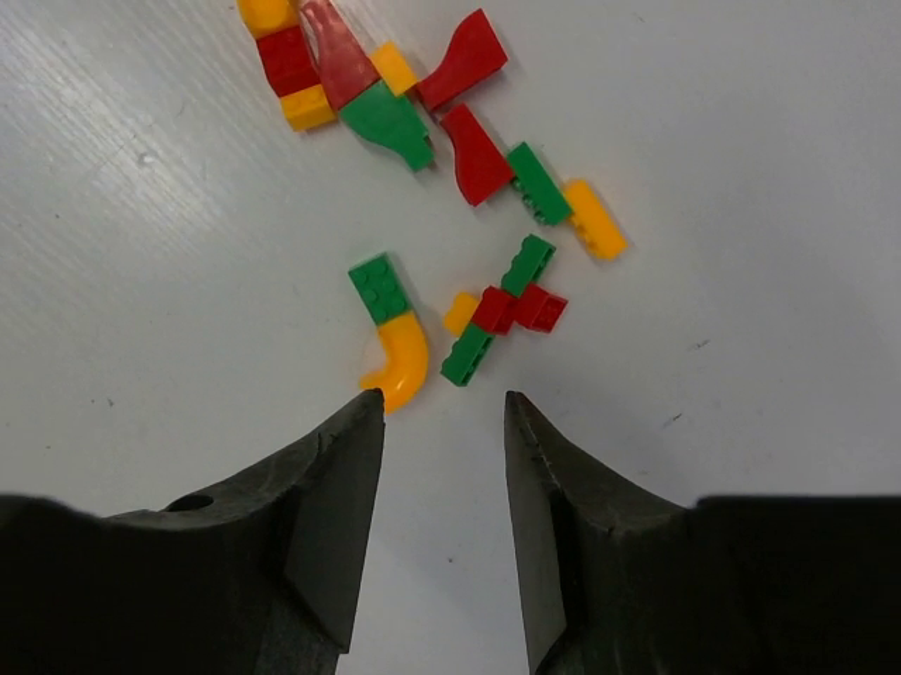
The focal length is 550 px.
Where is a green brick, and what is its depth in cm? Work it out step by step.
Location: (376, 281)
Opposite edges: (366, 261), (394, 317)
Size in pixels = √((394 − 366)² + (317 − 261)²) = 63 px
Physical size ≈ 2.4 cm
Depth = focal length × physical size / size in pixels = 550 × 2.4 / 63 = 21.0 cm
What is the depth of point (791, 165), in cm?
22.4
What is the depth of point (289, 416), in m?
0.233
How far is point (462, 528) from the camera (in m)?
0.257
